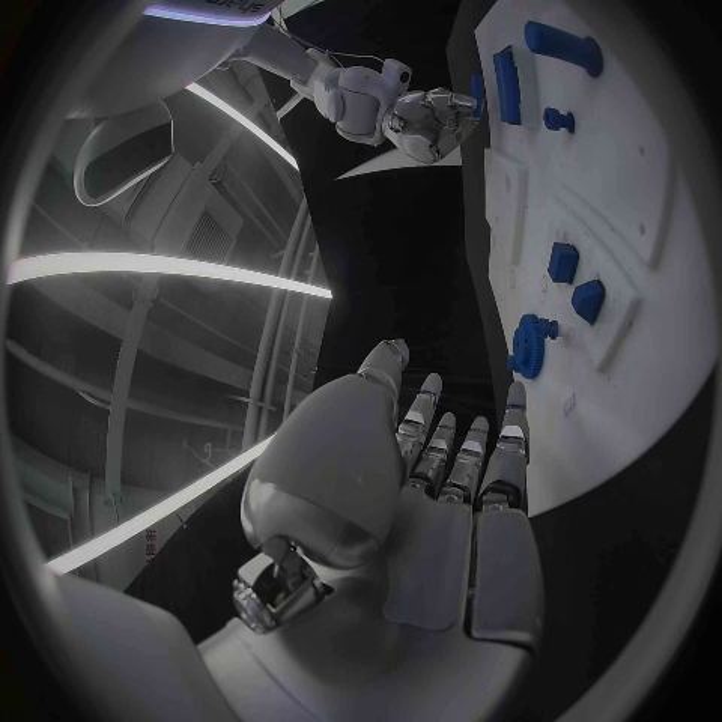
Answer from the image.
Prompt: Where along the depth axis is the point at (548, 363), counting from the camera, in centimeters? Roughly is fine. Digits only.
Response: 14

